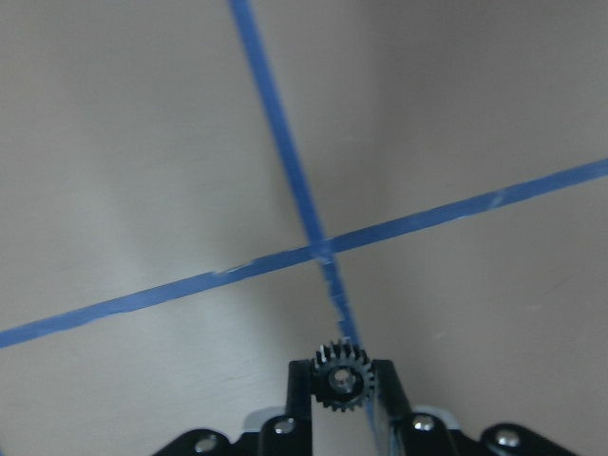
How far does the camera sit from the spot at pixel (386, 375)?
14.2 centimetres
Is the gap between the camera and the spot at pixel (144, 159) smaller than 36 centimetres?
yes
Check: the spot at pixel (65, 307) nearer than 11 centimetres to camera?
no
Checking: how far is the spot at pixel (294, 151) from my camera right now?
23.9 centimetres
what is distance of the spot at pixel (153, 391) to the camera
27.3 centimetres
